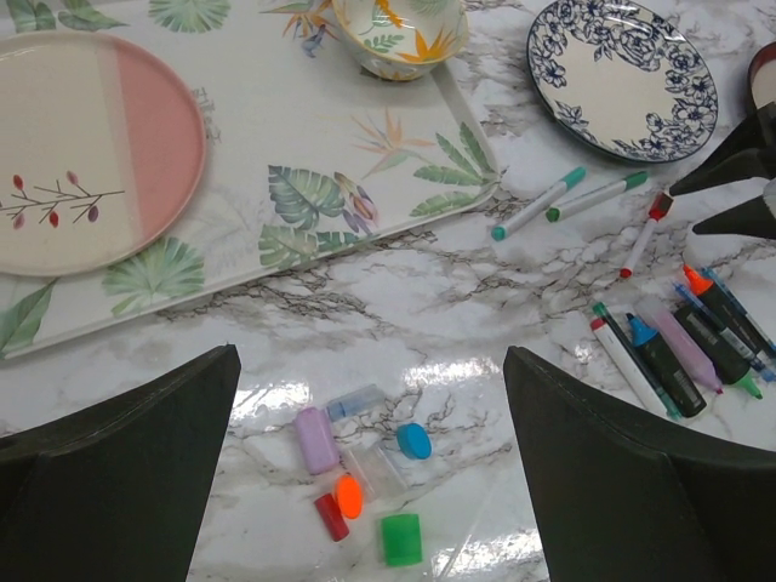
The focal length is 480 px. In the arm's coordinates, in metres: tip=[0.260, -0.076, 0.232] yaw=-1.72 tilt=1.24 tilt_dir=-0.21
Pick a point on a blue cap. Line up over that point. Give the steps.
Blue cap: pixel (414, 439)
Spot straight below the gripper: (330, 422)
Offset right in the image ≈ 0.056 m
Offset up in the image ≈ -0.012 m
Image right, in the arm's axes = (cos(yaw), sin(yaw)) = (cos(-1.72), sin(-1.72)) = (-0.149, -0.989)
Image up, in the arm's axes = (-sin(yaw), cos(yaw)) = (0.989, -0.149)
Move = offset right × image right + offset up × image up = 0.056 × (-0.149, -0.989) + (-0.012) × (0.989, -0.149) = (-0.020, -0.054) m
Target = tip + move = (0.260, -0.076) + (-0.020, -0.054) = (0.240, -0.130) m
Distance to move = √((-0.020)² + (-0.054)²) = 0.058 m
Lined up to begin with (within 0.02 m)? 0.058 ≥ 0.02, so no
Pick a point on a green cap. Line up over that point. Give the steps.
Green cap: pixel (403, 545)
Spot straight below the gripper: (330, 422)
Offset right in the image ≈ 0.052 m
Offset up in the image ≈ -0.080 m
Image right, in the arm's axes = (cos(yaw), sin(yaw)) = (cos(-1.72), sin(-1.72)) = (-0.149, -0.989)
Image up, in the arm's axes = (-sin(yaw), cos(yaw)) = (0.989, -0.149)
Move = offset right × image right + offset up × image up = 0.052 × (-0.149, -0.989) + (-0.080) × (0.989, -0.149) = (-0.087, -0.040) m
Target = tip + move = (0.260, -0.076) + (-0.087, -0.040) = (0.173, -0.116) m
Distance to move = √((-0.087)² + (-0.040)²) = 0.096 m
Lined up to begin with (within 0.02 m)? 0.096 ≥ 0.02, so no
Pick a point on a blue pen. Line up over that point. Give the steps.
Blue pen: pixel (683, 290)
Spot straight below the gripper: (330, 422)
Offset right in the image ≈ 0.314 m
Offset up in the image ≈ 0.121 m
Image right, in the arm's axes = (cos(yaw), sin(yaw)) = (cos(-1.72), sin(-1.72)) = (-0.149, -0.989)
Image up, in the arm's axes = (-sin(yaw), cos(yaw)) = (0.989, -0.149)
Move = offset right × image right + offset up × image up = 0.314 × (-0.149, -0.989) + 0.121 × (0.989, -0.149) = (0.073, -0.329) m
Target = tip + move = (0.260, -0.076) + (0.073, -0.329) = (0.333, -0.405) m
Distance to move = √(0.073² + (-0.329)²) = 0.337 m
Lined up to begin with (within 0.02 m)? 0.337 ≥ 0.02, so no
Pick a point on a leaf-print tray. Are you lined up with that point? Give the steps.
Leaf-print tray: pixel (332, 158)
Spot straight below the gripper: (330, 422)
Offset right in the image ≈ -0.008 m
Offset up in the image ≈ 0.222 m
Image right, in the arm's axes = (cos(yaw), sin(yaw)) = (cos(-1.72), sin(-1.72)) = (-0.149, -0.989)
Image up, in the arm's axes = (-sin(yaw), cos(yaw)) = (0.989, -0.149)
Move = offset right × image right + offset up × image up = -0.008 × (-0.149, -0.989) + 0.222 × (0.989, -0.149) = (0.221, -0.025) m
Target = tip + move = (0.260, -0.076) + (0.221, -0.025) = (0.481, -0.101) m
Distance to move = √(0.221² + (-0.025)²) = 0.222 m
Lined up (within 0.02 m)? 0.222 ≥ 0.02, so no
